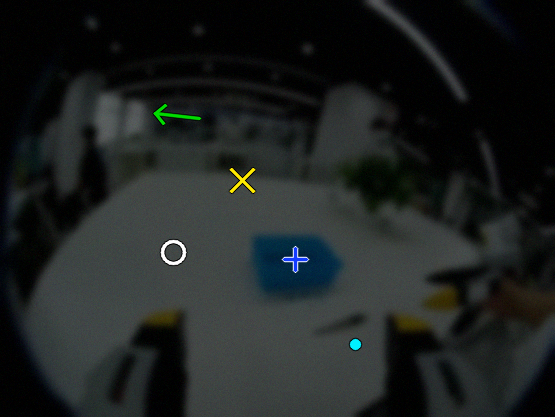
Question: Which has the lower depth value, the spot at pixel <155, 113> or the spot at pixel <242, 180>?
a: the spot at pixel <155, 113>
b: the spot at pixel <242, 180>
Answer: b

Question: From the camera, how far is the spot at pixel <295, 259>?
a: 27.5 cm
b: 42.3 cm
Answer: b

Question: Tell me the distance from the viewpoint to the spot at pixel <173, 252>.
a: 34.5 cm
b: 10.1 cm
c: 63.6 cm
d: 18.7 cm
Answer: a

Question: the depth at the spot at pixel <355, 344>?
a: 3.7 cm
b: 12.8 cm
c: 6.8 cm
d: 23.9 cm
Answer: d

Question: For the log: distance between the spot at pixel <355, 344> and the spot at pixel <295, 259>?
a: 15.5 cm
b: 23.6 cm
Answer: b

